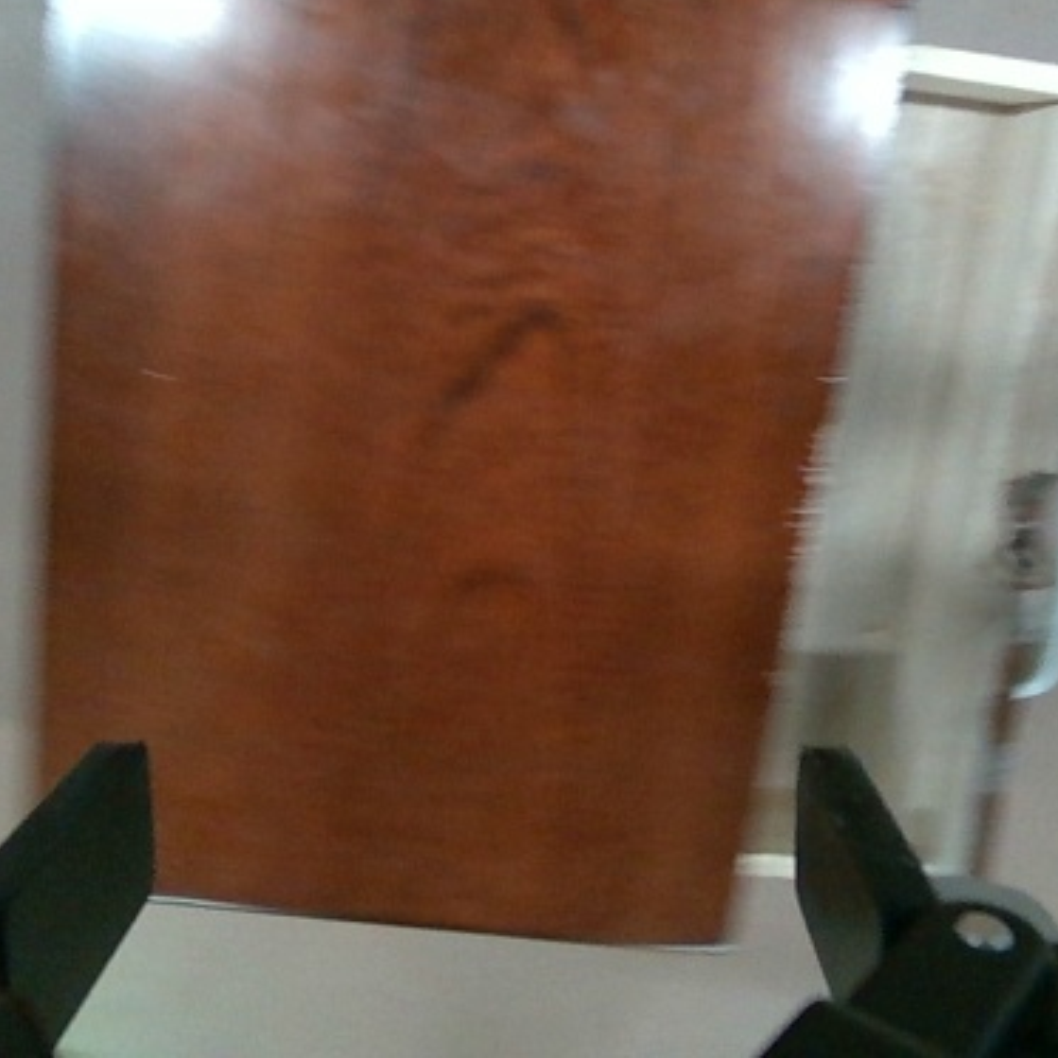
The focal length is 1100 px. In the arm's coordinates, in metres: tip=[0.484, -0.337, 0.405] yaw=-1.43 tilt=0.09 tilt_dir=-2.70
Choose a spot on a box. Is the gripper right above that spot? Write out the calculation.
Box: pixel (449, 409)
Where the gripper would land: (494, 474)
Gap right in the image ≈ -0.013 m
Gap up in the image ≈ 0.021 m
Image right, in the arm's axes = (cos(yaw), sin(yaw)) = (cos(-1.43), sin(-1.43)) = (0.140, -0.990)
Image up, in the arm's axes = (-sin(yaw), cos(yaw)) = (0.990, 0.140)
Move = gap right × image right + gap up × image up = -0.013 × (0.140, -0.990) + 0.021 × (0.990, 0.140) = (0.019, 0.016) m
Goal = tip + move = (0.484, -0.337) + (0.019, 0.016) = (0.503, -0.321) m
Length of the move = √(0.019² + 0.016²) = 0.025 m
Lined up (within 0.02 m)? 0.025 ≥ 0.02, so no
